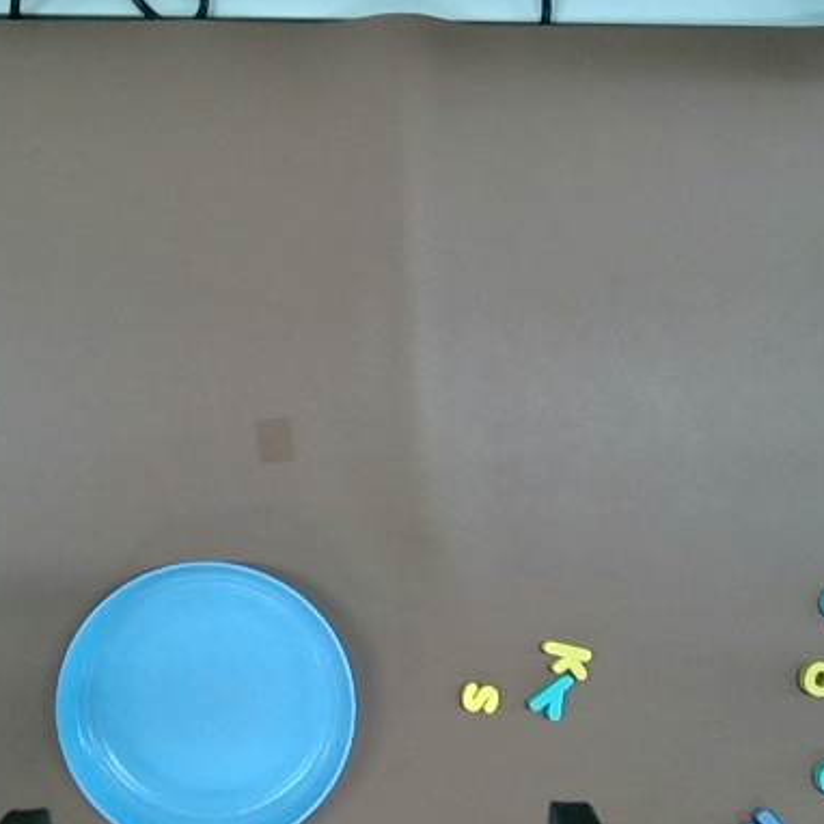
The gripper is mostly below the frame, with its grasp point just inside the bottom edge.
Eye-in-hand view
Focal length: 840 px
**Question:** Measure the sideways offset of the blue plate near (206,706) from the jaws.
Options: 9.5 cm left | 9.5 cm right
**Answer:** 9.5 cm left

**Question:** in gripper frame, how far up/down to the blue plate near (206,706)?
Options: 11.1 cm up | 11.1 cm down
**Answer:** 11.1 cm down

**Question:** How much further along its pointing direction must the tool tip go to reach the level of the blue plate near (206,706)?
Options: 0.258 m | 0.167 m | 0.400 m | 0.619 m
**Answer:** 0.400 m

